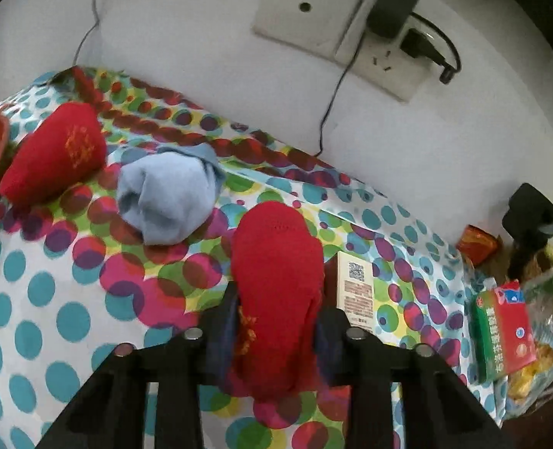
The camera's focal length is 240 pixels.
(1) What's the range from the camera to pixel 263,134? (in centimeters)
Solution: I'd say 25 cm.
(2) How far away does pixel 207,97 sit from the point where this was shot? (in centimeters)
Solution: The camera is 24 cm from pixel 207,97.
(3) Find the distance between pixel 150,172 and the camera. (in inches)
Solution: Its depth is about 4 in.
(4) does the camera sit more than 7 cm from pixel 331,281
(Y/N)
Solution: Y
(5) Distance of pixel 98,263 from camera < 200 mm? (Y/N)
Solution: Y
